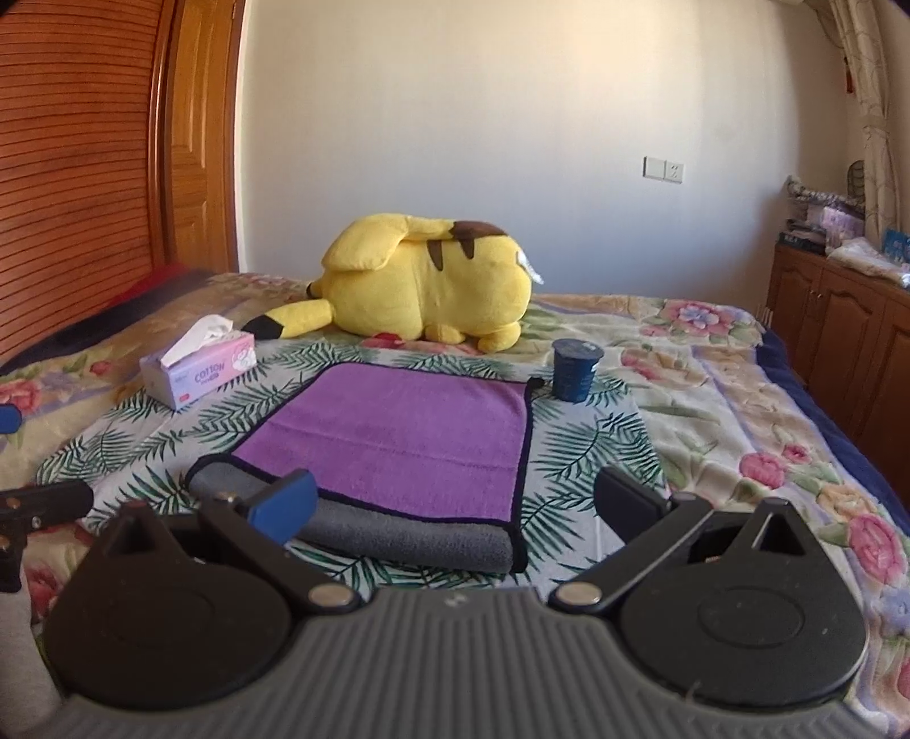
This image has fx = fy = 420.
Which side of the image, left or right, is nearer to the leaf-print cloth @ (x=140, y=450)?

left

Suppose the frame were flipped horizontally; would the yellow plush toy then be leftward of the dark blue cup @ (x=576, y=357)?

no

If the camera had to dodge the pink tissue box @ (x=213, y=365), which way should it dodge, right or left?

right

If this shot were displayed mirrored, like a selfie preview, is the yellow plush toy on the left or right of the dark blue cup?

right

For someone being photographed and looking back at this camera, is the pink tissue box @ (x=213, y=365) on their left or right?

right

